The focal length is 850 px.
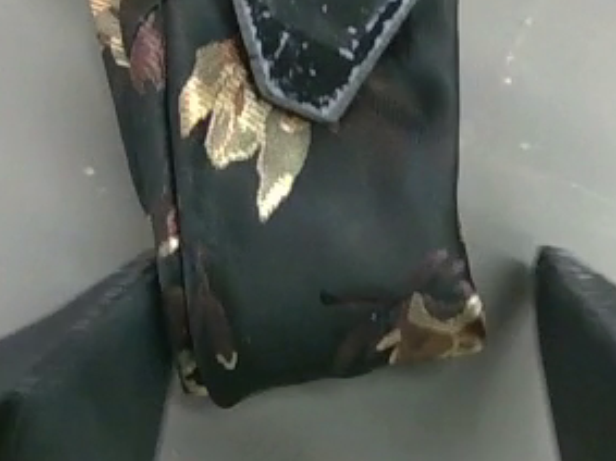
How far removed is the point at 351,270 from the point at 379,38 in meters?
0.037

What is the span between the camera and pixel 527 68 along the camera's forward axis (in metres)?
0.155

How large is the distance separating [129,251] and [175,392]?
27mm

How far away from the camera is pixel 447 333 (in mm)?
137

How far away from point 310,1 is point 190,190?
3.5 centimetres

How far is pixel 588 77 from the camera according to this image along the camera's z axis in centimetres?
15.5

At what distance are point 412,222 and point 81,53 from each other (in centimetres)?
7.1

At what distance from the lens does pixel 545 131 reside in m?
0.155

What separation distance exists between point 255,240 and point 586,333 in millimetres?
51

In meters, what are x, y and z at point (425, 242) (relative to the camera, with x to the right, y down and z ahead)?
(0.019, 0.002, 0.137)

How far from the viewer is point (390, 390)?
0.503ft

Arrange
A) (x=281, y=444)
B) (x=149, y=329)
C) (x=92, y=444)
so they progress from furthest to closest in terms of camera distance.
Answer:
(x=281, y=444) → (x=149, y=329) → (x=92, y=444)

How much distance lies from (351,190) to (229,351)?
0.032 metres

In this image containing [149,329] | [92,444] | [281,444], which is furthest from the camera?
[281,444]

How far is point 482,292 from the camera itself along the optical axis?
153 mm

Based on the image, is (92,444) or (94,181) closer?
(92,444)

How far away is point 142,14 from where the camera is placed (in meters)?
0.140

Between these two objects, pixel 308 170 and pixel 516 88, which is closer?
pixel 308 170

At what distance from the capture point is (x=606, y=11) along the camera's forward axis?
15.5 cm

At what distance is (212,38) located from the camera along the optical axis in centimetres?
13.5

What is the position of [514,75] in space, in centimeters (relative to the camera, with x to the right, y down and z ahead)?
(3.9, -2.9, 15.5)

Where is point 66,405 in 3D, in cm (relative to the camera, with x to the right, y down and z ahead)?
(-2.7, 2.0, 9.9)

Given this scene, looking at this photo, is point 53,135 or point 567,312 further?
point 53,135
